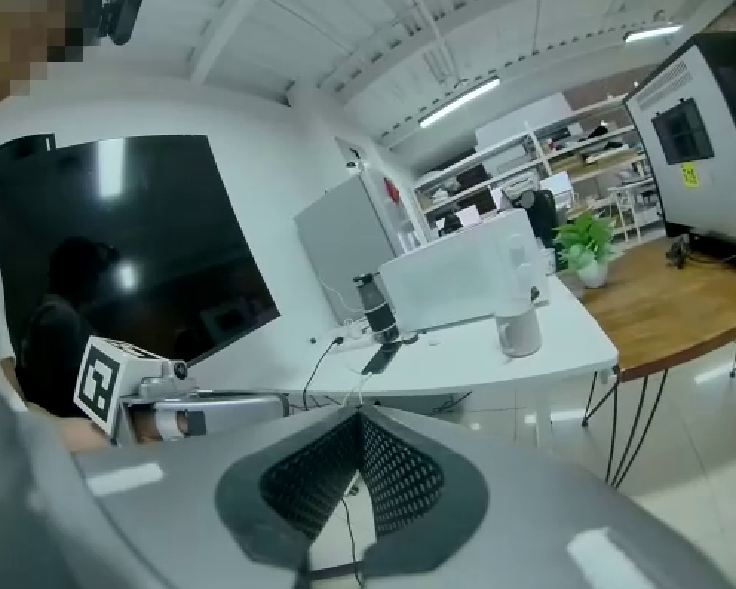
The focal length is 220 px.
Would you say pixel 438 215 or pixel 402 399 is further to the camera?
pixel 438 215

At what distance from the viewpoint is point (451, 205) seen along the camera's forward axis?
11.214 feet

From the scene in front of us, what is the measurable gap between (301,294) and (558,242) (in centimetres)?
121.2

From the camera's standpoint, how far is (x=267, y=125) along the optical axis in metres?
1.399

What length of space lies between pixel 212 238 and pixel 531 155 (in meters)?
4.043

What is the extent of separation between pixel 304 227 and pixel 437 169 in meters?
4.106

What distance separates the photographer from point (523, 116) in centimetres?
283.0

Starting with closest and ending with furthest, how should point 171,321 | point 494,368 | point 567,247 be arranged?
point 494,368 → point 171,321 → point 567,247

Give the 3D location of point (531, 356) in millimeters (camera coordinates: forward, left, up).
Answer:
(370, -317, -118)

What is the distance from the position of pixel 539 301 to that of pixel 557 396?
0.889m

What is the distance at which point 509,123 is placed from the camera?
299.7 centimetres

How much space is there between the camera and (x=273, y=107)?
1511mm

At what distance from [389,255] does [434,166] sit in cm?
410.7

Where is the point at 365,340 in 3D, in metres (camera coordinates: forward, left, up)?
(0.831, 0.008, -0.173)

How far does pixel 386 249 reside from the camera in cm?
113.1

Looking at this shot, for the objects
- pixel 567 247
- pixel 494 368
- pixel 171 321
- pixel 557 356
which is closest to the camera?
pixel 557 356

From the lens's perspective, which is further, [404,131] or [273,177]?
[404,131]

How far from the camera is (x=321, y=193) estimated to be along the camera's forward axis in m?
1.658

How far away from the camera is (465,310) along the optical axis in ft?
2.053

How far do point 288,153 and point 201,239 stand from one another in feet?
4.344

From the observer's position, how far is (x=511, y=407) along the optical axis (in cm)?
106.1

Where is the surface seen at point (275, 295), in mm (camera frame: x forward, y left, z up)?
(1137, 493, -6)

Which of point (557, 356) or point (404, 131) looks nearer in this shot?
point (557, 356)
